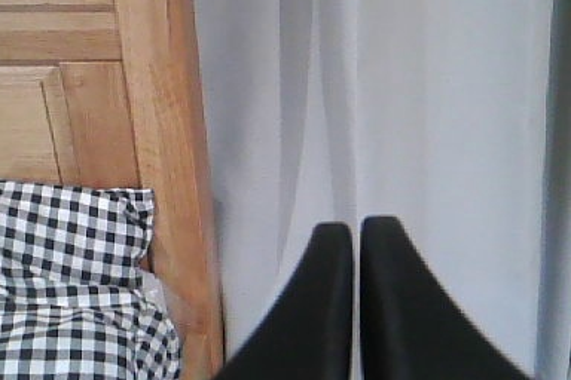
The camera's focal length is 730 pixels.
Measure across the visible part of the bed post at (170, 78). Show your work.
True size: about 7.0 cm
Edge pixels: (128, 83), (198, 75)
Size in the image = sqrt((198 - 128)^2 + (83 - 75)^2) = 70 px
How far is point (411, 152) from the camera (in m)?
0.872
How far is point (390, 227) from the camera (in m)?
0.112
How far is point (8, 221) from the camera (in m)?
0.753
